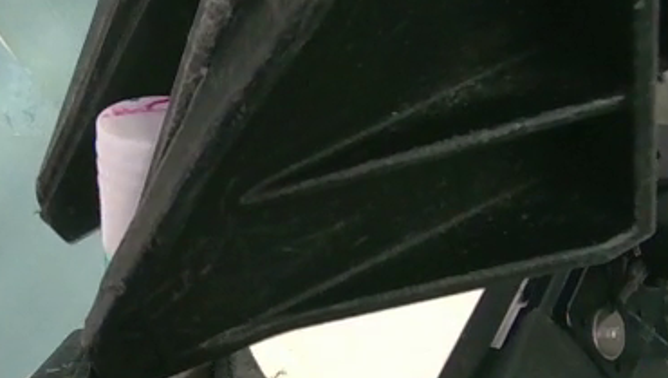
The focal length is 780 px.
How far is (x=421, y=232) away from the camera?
0.377 ft

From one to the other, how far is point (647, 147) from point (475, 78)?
0.02m

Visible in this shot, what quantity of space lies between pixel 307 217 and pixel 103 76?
53 mm

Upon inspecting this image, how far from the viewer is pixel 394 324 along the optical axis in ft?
1.27

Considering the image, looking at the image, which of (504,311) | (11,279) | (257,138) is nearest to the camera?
(257,138)

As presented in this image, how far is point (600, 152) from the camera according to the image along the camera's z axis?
11.1 cm

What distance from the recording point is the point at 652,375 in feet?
1.68

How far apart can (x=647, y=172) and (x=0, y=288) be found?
22.4 centimetres

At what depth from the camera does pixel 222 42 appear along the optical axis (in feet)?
0.32

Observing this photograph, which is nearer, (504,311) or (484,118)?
(484,118)

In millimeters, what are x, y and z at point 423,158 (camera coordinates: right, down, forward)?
(11, -4, 107)

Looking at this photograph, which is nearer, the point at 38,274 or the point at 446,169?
the point at 446,169

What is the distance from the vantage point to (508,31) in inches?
4.15

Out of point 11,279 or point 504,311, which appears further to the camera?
point 504,311

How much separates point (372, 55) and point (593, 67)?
27 mm

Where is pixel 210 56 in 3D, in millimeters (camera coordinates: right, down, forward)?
(-16, -17, 99)

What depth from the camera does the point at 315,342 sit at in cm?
35.4

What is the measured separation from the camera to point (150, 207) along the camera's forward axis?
0.335 feet

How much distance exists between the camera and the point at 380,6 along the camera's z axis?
0.10m

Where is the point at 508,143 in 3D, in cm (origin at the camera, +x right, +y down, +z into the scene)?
(2.3, -0.6, 11.2)

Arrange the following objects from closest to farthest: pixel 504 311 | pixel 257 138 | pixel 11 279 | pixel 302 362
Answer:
pixel 257 138 → pixel 11 279 → pixel 302 362 → pixel 504 311

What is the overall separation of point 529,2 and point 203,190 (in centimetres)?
4.7

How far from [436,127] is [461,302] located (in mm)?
325
